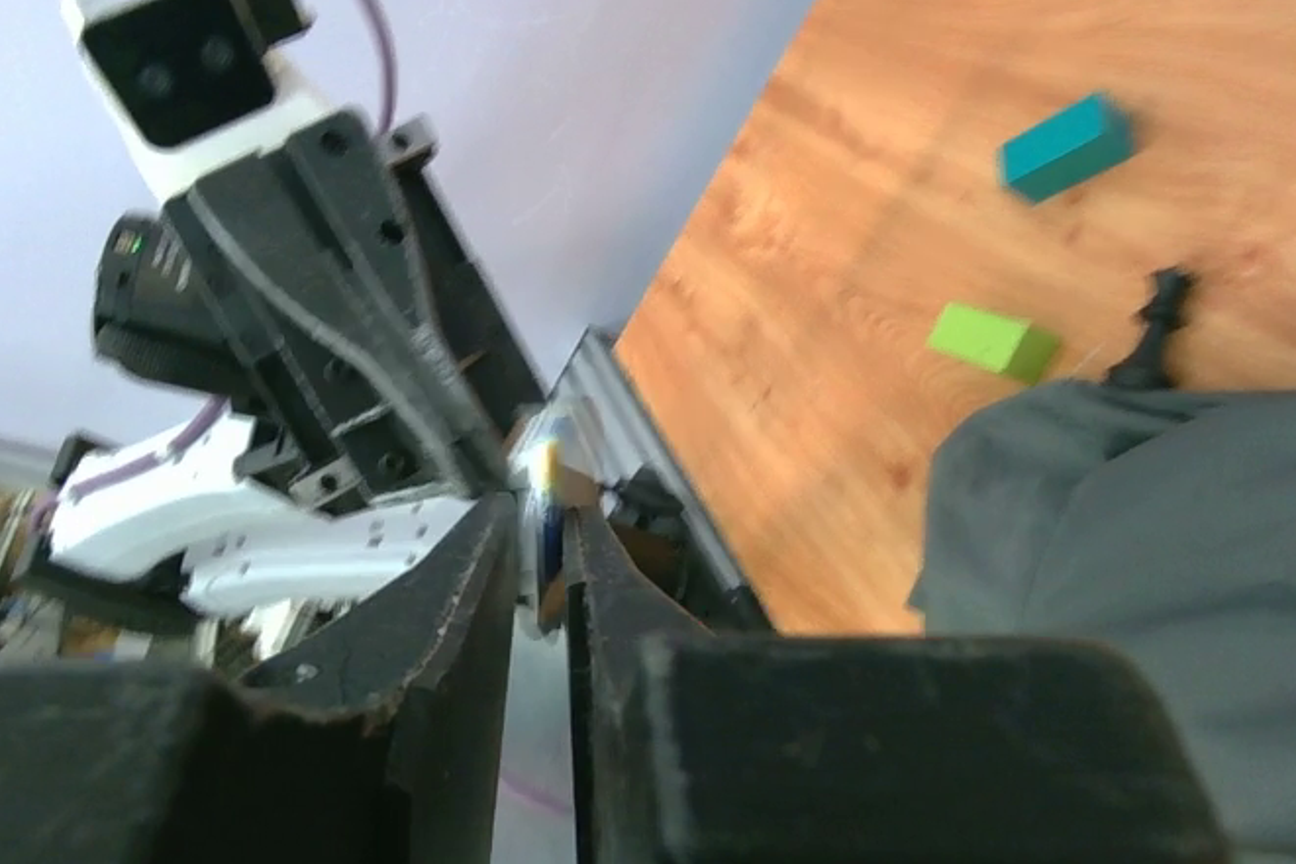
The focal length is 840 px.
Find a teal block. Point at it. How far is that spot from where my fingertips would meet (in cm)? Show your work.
Where the fingertips would meet: at (538, 514), depth ≈ 14.9 cm
Teal block: at (1079, 142), depth ≈ 37.7 cm
Forward = object depth − fingertip depth = 37.7 − 14.9 = 22.8 cm
Right of the fingertips ≈ 23.5 cm
Down from the fingertips ≈ -14.0 cm
Distance = √(forward² + right² + down²) = √(22.8² + 23.5² + (-14.0)²) = 35.6 cm
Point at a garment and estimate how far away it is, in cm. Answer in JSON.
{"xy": [1165, 524], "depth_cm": 28.5}
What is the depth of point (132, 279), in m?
0.29
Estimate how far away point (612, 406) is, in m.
0.73
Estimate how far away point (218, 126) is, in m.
0.24
